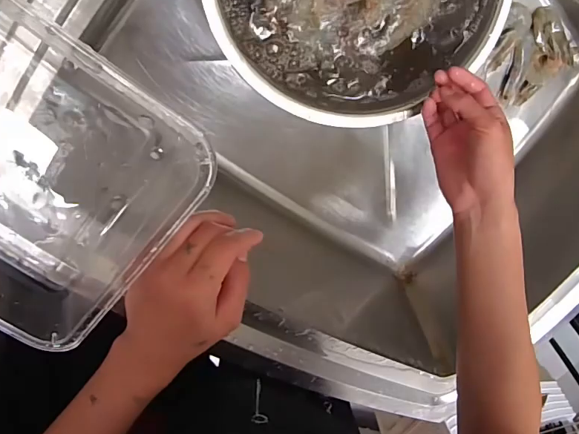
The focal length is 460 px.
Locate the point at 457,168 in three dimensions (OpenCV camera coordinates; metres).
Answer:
(0.134, -0.035, 0.344)

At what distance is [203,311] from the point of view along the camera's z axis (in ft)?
0.915

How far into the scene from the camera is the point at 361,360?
426 mm

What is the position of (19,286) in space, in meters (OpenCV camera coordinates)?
(-0.198, 0.061, 0.295)

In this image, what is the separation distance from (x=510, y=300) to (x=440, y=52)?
0.749 feet

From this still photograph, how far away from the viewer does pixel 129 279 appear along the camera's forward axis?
253 millimetres

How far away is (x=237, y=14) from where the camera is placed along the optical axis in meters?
0.336

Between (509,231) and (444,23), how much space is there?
0.639 ft

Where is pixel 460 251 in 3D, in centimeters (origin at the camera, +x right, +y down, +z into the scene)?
(13.5, 3.1, 34.5)

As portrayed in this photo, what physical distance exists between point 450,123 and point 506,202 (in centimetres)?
9.5

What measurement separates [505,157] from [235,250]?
0.694 feet

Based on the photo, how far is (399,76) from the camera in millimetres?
396

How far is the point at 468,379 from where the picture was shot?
33.7 cm

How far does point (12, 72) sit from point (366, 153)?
43.1 centimetres

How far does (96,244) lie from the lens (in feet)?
0.942

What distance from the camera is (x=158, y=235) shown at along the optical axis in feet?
0.782

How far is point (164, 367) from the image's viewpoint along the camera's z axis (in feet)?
0.970
